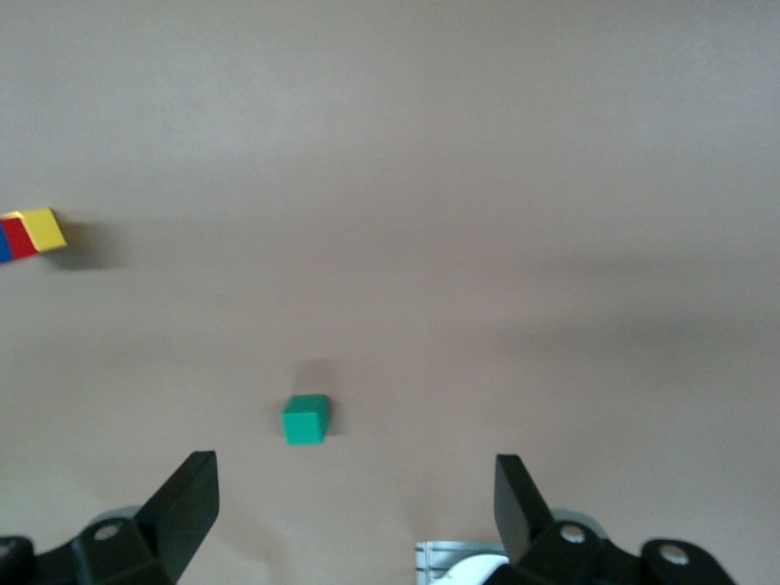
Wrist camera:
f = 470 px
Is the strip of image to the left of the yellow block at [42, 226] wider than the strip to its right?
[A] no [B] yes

A

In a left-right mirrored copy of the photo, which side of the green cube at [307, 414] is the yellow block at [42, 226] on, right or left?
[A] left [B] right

B

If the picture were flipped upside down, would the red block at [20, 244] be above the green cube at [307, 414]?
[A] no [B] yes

A

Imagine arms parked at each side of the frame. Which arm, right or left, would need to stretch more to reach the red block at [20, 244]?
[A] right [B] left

A

